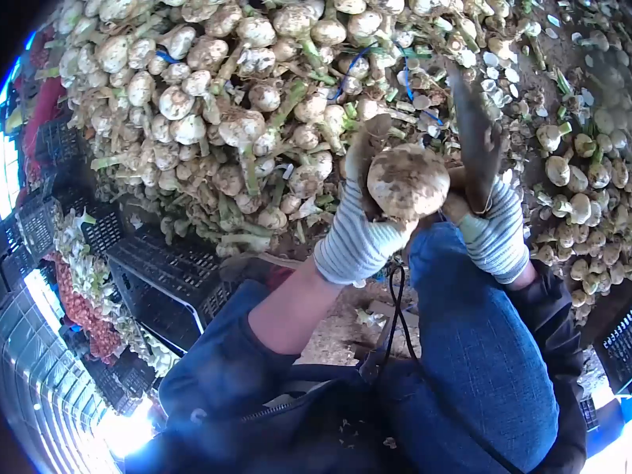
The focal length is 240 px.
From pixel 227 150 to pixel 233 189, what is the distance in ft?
0.233

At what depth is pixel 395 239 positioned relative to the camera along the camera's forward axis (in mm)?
187

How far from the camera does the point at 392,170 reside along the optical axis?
0.169 m

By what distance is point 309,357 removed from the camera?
804 millimetres

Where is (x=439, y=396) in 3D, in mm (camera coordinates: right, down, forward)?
(99, 134, 150)

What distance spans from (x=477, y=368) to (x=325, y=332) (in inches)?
24.14

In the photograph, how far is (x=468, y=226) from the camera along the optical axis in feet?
0.628

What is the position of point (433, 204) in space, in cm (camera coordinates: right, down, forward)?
(8.7, -2.5, 16.5)

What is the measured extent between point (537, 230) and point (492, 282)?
336mm

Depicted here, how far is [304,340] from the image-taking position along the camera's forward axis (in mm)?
285

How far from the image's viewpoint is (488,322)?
0.176 metres

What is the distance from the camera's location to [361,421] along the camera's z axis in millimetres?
231

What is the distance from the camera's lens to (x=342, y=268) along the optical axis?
8.36 inches

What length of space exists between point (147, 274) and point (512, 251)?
72.1 cm

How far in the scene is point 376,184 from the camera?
0.588 feet

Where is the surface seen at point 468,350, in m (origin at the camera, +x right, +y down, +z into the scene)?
(0.134, 0.102, 0.168)
